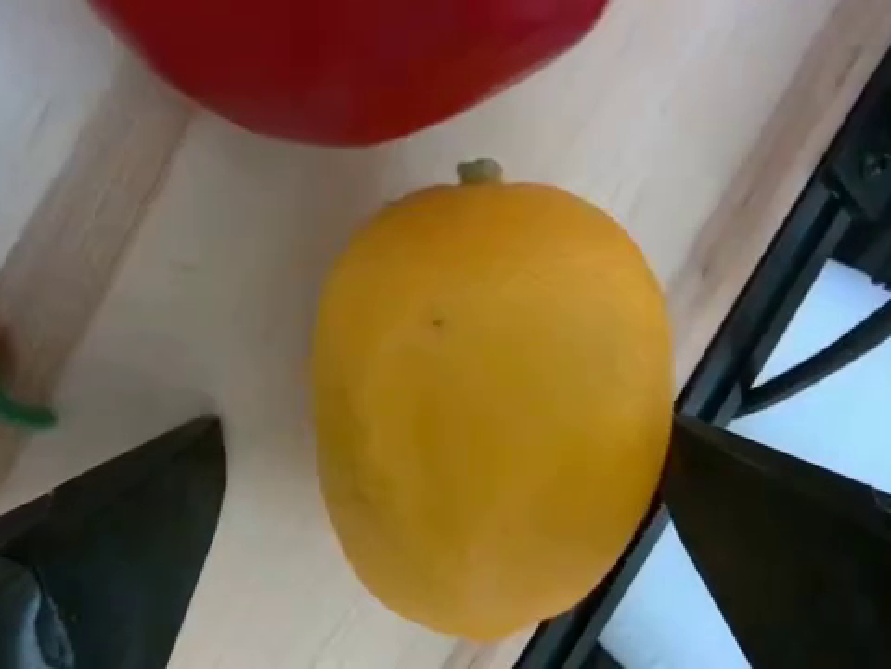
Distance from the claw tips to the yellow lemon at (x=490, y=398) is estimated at 38 mm.
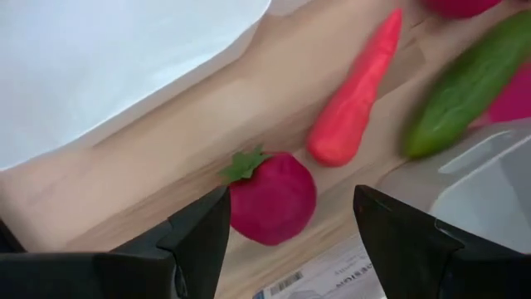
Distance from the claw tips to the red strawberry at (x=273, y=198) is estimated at 66 mm.
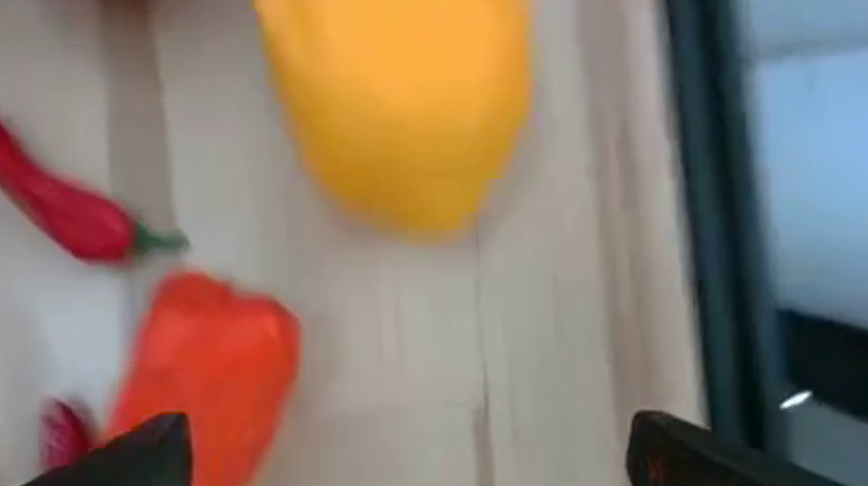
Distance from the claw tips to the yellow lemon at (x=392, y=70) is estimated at 68 mm.
